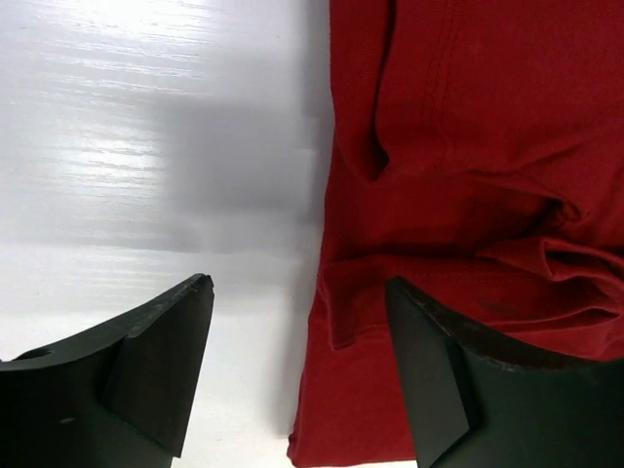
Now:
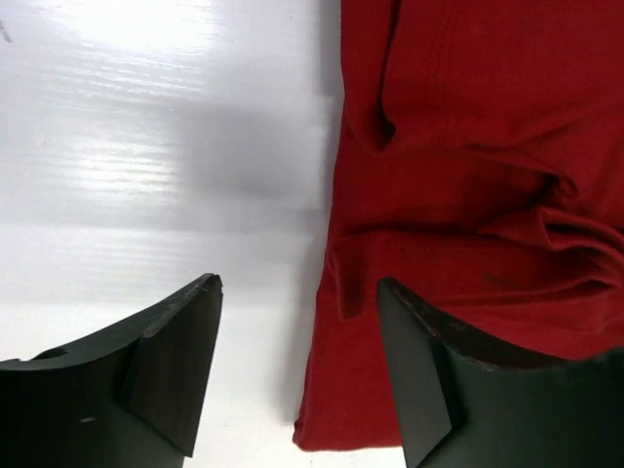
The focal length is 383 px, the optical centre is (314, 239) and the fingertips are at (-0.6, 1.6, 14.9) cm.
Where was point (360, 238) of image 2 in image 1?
[352, 263]
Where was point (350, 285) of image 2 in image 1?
[341, 313]
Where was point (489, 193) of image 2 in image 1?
[489, 213]
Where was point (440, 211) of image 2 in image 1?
[436, 232]
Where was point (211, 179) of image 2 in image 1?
[201, 193]
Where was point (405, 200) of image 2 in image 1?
[400, 223]
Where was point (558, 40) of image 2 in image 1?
[565, 58]
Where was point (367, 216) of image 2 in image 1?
[360, 241]
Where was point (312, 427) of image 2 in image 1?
[305, 445]
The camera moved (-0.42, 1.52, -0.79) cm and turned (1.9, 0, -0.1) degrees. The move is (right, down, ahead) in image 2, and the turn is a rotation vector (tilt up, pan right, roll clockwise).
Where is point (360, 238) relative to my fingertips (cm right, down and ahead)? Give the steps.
In image 1: (352, 263)
Lens distortion: small
Corrected for the turn = (352, 263) rotated by (-1.9, 0, 0.1) degrees = (352, 276)
Shift in y = 276 - 238 = 38 px
Pixels from centre = 276 - 239 = 37 px
Depth = (focal length · move down - pixels from centre · move ahead) / shift = (383 · 1.52 - 37 · (-0.79)) / 38 = (582.16 - (-29.23)) / 38 = 611.39 / 38 = 16.1 cm
Right of the camera = (x - centre x) · depth / focal length = (360 - 314) · 16.1 / 383 = 1.9 cm
Down from the camera = (y - centre y) · depth / focal length = (238 - 239) · 16.1 / 383 = 0.0 cm
Offset = (right, down, depth) - fingertips = (1.9, 0.0, 16.1) - (-0.6, 1.6, 14.9) = (2.5, -1.6, 1.2) cm
Between the fingers? no
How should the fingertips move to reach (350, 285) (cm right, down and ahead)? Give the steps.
In image 1: (341, 313)
Lens distortion: small
Corrected for the turn = (341, 313) rotated by (-1.9, 0, 0.1) degrees = (341, 326)
Shift in y = 326 - 285 = 41 px
Pixels from centre = 326 - 239 = 87 px
Depth = (focal length · move down - pixels from centre · move ahead) / shift = (383 · 1.52 - 87 · (-0.79)) / 41 = (582.16 - (-68.73)) / 41 = 650.89 / 41 = 15.9 cm
Right of the camera = (x - centre x) · depth / focal length = (350 - 314) · 15.9 / 383 = 1.5 cm
Down from the camera = (y - centre y) · depth / focal length = (285 - 239) · 15.9 / 383 = 1.9 cm
Offset = (right, down, depth) - fingertips = (1.5, 1.9, 15.9) - (-0.6, 1.6, 14.9) = (2.1, 0.3, 1.0) cm
Between the fingers? maybe
